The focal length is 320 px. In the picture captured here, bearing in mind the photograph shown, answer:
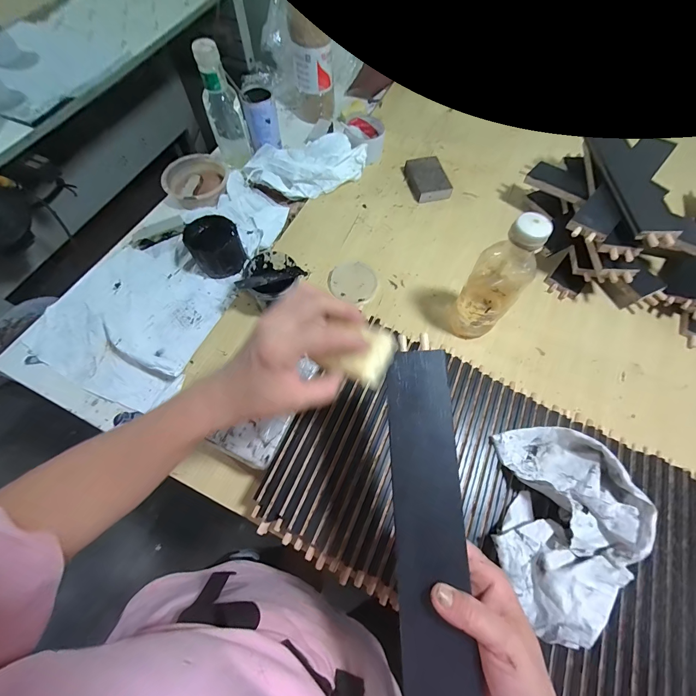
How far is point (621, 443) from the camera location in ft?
1.368

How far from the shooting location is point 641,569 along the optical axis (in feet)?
1.164

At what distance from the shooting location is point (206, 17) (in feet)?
3.448

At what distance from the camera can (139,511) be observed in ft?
3.605

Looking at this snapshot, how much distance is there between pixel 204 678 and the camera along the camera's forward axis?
198mm

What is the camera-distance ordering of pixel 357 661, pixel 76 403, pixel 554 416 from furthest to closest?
pixel 76 403
pixel 554 416
pixel 357 661

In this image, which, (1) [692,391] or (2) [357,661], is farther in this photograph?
(1) [692,391]

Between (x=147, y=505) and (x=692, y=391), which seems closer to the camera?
(x=692, y=391)

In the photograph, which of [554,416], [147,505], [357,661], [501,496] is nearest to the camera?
[357,661]

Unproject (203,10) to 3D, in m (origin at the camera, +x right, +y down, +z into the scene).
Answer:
(-0.456, -1.067, 1.017)

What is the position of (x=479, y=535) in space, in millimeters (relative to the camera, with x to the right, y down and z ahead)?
(149, 212, 364)

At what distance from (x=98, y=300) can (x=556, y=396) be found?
0.757 m

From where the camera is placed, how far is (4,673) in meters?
0.161

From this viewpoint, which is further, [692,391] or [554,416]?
[692,391]

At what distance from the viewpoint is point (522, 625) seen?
0.231 metres

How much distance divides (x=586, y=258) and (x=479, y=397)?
31.6 centimetres

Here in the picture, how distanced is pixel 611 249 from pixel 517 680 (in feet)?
1.746

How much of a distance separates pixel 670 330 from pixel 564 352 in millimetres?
202

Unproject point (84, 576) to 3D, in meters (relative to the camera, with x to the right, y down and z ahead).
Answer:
(-0.819, 0.709, 1.001)

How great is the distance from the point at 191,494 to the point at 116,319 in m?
0.900

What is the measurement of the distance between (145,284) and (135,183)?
128.0cm

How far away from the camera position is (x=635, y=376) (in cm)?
51.0

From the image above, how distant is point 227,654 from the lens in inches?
8.84
